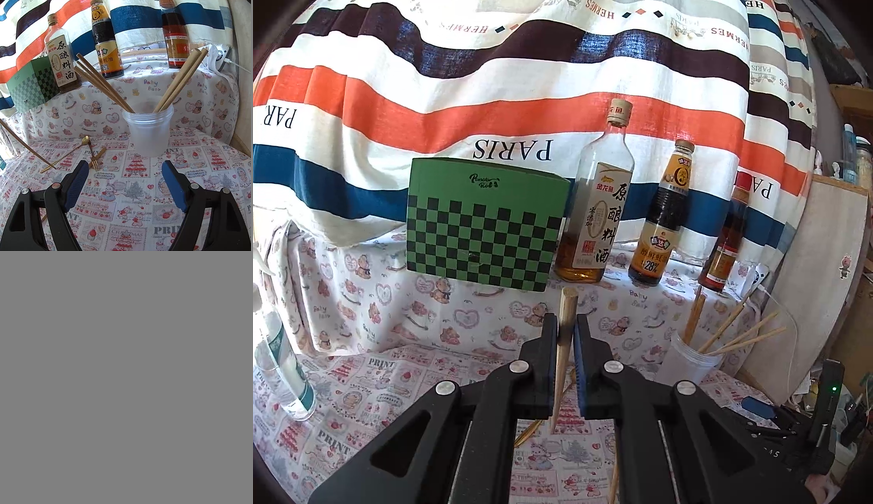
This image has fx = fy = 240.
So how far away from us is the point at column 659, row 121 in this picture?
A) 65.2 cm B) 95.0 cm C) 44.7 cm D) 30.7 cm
D
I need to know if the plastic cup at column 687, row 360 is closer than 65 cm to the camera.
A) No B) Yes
B
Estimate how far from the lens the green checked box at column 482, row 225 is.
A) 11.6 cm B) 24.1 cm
B
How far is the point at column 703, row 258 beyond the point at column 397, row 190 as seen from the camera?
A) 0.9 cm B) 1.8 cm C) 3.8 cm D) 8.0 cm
D
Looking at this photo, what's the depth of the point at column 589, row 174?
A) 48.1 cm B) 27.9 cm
B
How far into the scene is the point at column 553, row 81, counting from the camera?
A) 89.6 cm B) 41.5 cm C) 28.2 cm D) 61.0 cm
C
